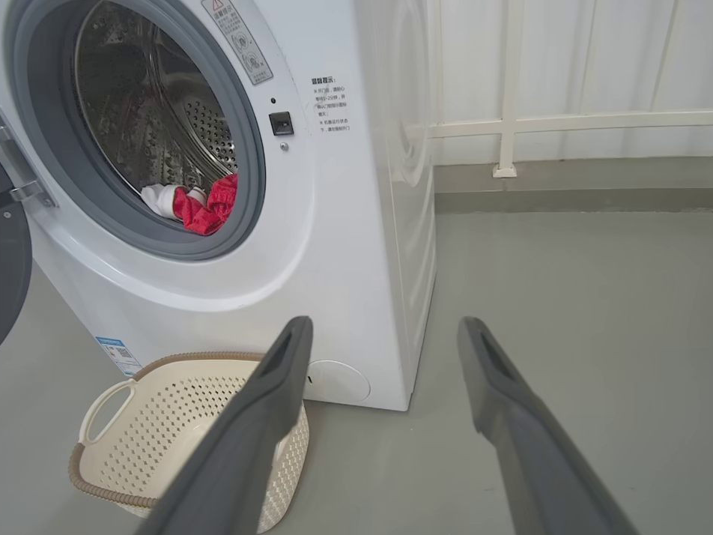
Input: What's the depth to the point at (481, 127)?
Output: The camera sees the point at (481, 127) at a depth of 1047 mm.
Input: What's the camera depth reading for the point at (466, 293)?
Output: From the lens, the point at (466, 293) is about 786 mm away.
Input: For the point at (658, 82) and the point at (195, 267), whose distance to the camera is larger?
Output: Comparing how far the point at (658, 82) and the point at (195, 267) are from the camera, the farther is the point at (658, 82).
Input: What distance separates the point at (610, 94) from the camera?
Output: The point at (610, 94) sits 954 mm from the camera.
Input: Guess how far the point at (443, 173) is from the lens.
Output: The depth at the point at (443, 173) is 1186 mm.
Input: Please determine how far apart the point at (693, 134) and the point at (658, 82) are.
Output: The straight-line distance between the point at (693, 134) and the point at (658, 82) is 242 mm.
